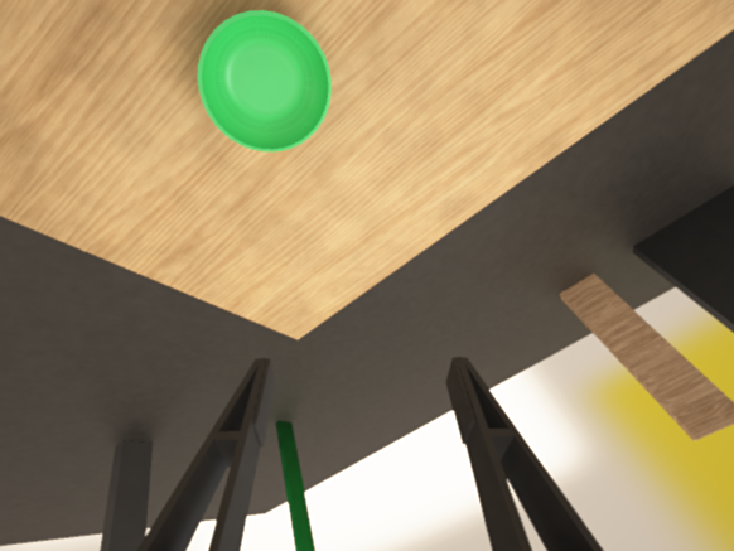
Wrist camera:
What's the camera depth reading for the bowl near (264, 81)?
295mm.
distance from the point at (636, 180) to the bowl near (264, 81)?
2522mm.
Pick the nearer of the point at (503, 168) and the point at (227, 37).
The point at (227, 37).
